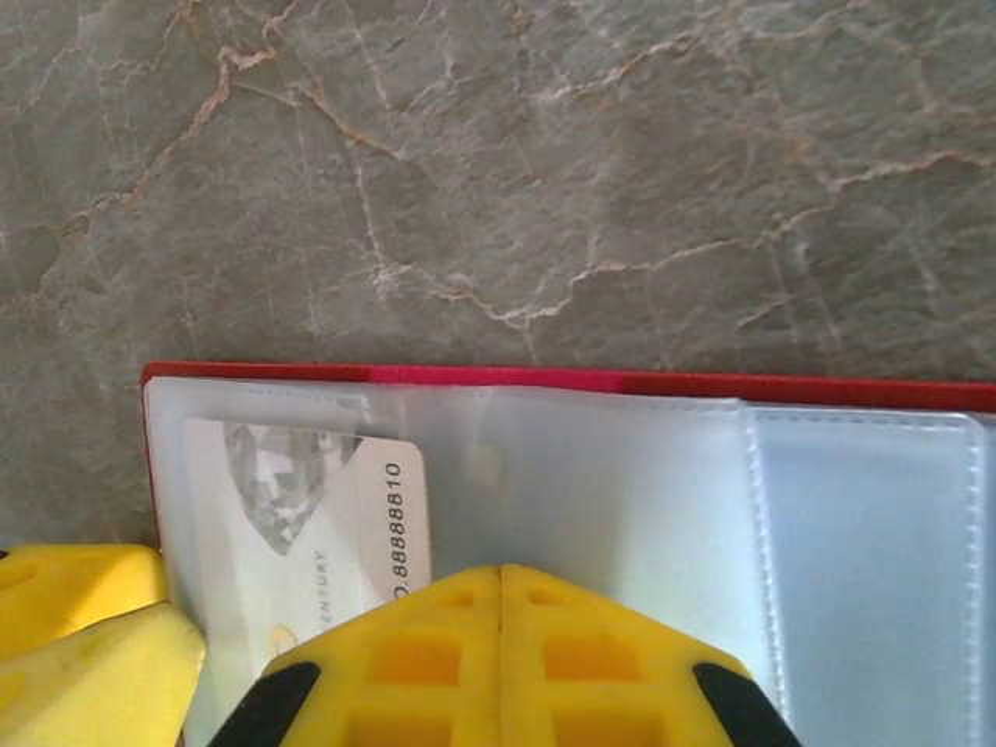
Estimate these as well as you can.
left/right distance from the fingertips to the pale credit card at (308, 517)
Around 3.3 cm left.
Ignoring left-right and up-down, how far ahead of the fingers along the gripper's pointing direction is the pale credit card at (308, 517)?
That'd be 1.3 cm.
